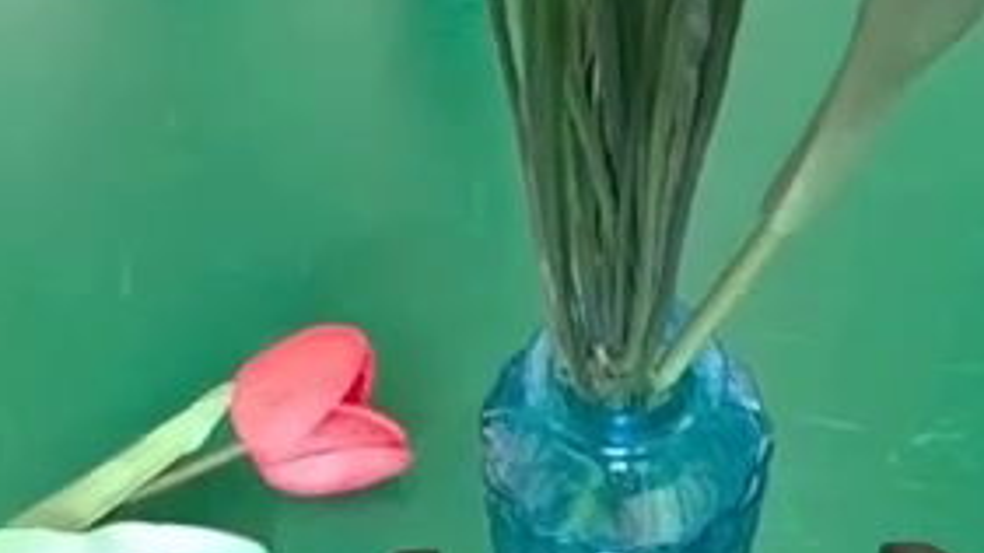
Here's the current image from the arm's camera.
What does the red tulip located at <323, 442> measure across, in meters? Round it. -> 0.04 meters
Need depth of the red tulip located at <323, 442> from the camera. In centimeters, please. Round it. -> 32 centimeters
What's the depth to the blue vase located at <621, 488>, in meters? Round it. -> 0.19 meters
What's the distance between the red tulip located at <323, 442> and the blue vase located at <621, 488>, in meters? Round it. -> 0.15 meters
